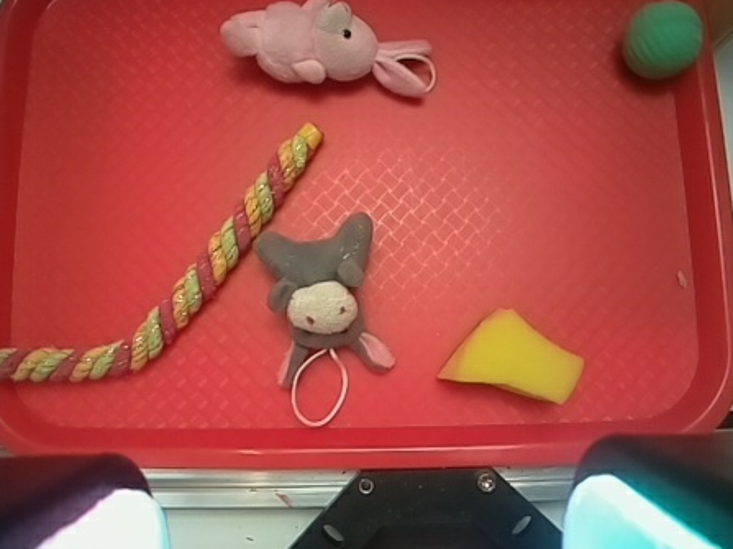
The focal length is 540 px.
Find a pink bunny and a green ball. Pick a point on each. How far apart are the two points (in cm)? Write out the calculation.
Pink bunny: pixel (304, 38), depth: about 29.0 cm
Green ball: pixel (661, 35), depth: about 28.6 cm
Offset in the image plane: about 19.7 cm
Depth offset = 29.0 - 28.6 = 0.4 cm
Total distance = sqrt(offset in the image plane^2 + depth offset^2) = sqrt(19.7^2 + 0.4^2) = 19.7 cm
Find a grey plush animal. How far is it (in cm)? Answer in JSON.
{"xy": [323, 294], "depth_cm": 26.9}
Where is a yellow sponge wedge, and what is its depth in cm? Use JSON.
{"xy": [515, 359], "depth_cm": 27.3}
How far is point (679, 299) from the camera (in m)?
0.300
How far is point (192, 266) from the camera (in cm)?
30.3
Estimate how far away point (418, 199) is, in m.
0.308
